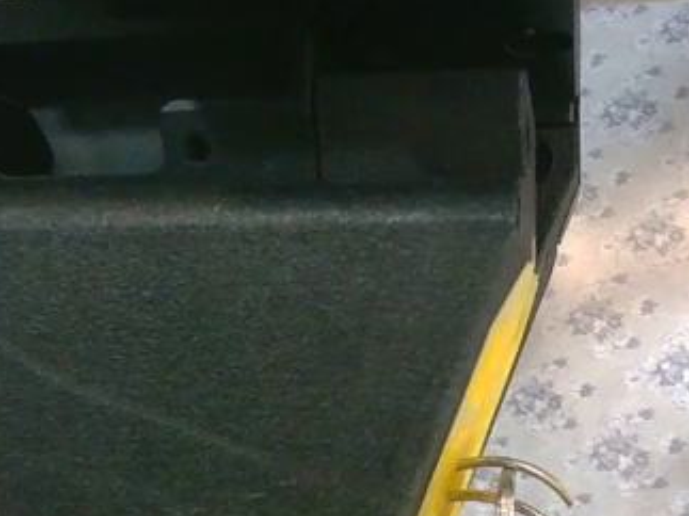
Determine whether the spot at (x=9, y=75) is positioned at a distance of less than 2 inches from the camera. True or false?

False.

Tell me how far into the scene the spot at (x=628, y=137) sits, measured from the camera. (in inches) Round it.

Roughly 28 inches.

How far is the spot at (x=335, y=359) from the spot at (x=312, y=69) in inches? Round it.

Roughly 1 inch.

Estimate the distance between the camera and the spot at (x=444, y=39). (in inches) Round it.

Roughly 3 inches.

